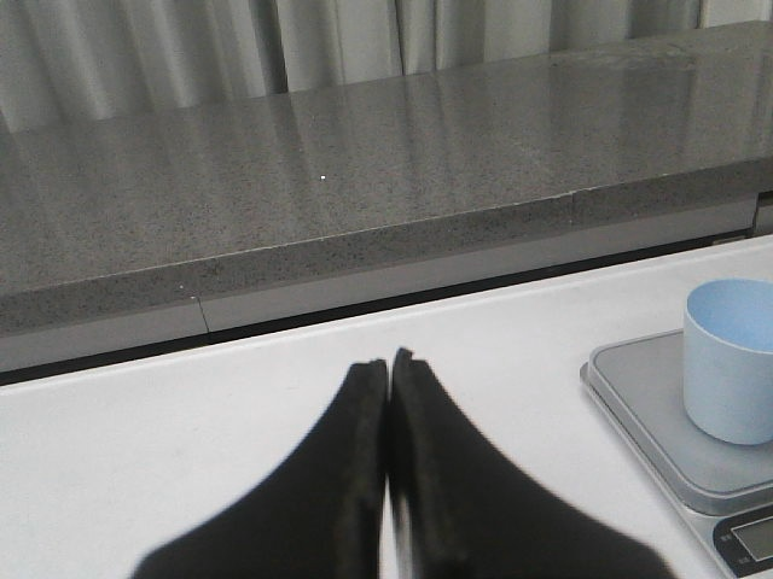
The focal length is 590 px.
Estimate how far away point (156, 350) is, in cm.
57.8
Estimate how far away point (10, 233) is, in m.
0.64
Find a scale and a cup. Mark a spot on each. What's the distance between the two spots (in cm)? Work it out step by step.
Scale: pixel (715, 481), depth ≈ 35.0 cm
Cup: pixel (728, 313), depth ≈ 37.8 cm
Offset across the image ≈ 10.0 cm
Depth offset = 37.8 - 35.0 = 2.8 cm
Distance = √(offset across the image² + depth offset²) = √(10.0² + 2.8²) = 10.4 cm
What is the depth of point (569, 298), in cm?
58.4
